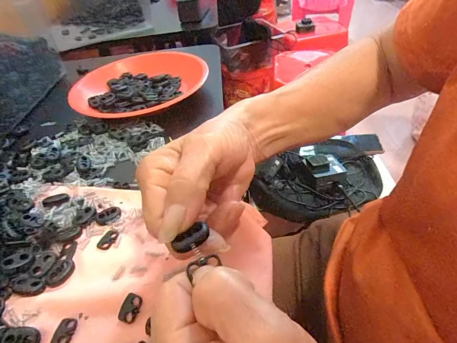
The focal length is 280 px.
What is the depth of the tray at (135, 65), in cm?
41.4
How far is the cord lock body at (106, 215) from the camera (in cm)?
25.6
